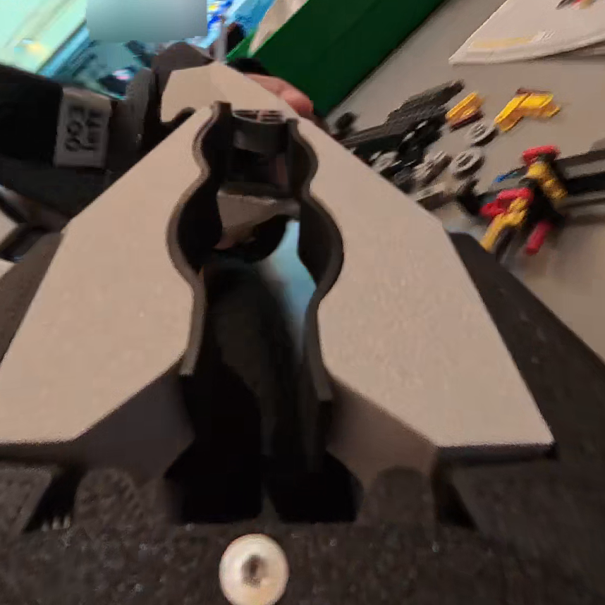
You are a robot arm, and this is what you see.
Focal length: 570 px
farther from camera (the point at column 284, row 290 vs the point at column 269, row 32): the point at column 269, row 32
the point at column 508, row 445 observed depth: 70 millimetres
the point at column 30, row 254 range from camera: 88 millimetres
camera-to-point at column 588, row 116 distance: 273 millimetres
